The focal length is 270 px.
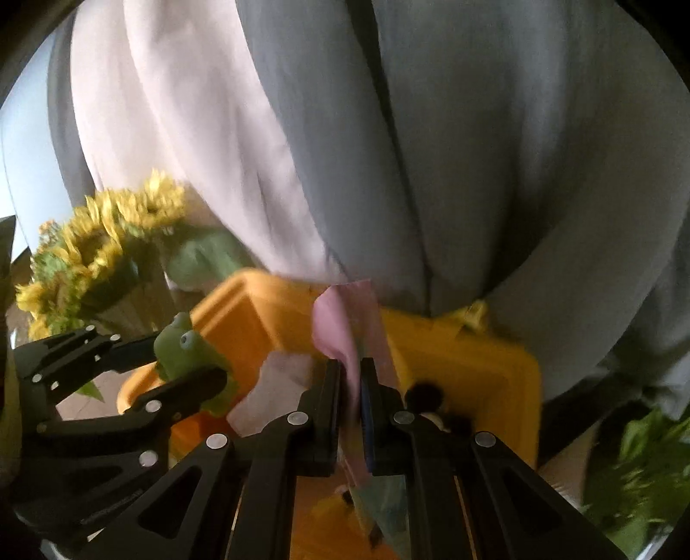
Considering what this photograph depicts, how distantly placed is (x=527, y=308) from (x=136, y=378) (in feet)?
0.972

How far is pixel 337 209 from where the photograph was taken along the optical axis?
182mm

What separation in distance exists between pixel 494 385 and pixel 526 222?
130mm

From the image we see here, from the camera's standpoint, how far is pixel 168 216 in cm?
21.2

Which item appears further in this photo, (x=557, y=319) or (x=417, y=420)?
(x=557, y=319)

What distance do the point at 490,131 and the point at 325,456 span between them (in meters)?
0.169

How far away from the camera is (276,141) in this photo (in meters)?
0.239

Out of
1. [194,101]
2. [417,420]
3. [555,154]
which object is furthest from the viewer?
[194,101]

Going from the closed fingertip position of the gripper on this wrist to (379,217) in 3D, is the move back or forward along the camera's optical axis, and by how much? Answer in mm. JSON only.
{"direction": "forward", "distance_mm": 42}

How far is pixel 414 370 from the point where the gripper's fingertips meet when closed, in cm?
10.8

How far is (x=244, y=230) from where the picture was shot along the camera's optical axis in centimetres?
25.6

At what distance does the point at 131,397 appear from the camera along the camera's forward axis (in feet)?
0.480

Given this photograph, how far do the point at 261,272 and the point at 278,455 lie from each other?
0.218 m

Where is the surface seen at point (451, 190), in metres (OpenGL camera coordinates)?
(0.063, 0.064, -0.145)

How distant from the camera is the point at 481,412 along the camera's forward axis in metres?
0.206

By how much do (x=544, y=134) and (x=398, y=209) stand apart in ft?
0.389

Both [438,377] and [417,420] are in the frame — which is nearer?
[417,420]

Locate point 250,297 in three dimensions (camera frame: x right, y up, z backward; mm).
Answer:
(-100, -2, -258)

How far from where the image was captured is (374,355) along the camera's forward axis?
132mm

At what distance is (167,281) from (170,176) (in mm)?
129

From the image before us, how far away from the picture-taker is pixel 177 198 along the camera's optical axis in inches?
8.95

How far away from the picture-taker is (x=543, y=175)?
12.7cm

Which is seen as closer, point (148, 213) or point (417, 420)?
point (417, 420)

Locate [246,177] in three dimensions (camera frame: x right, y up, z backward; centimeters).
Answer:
(-10.1, 11.7, -23.1)

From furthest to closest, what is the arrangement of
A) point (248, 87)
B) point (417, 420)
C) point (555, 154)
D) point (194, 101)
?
point (248, 87), point (194, 101), point (555, 154), point (417, 420)

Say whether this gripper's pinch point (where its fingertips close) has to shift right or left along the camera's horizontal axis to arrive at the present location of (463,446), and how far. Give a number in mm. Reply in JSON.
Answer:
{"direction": "right", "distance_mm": 35}

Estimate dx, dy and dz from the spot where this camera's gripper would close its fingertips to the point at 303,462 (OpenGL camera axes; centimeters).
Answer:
(-1.4, -1.2, 6.3)
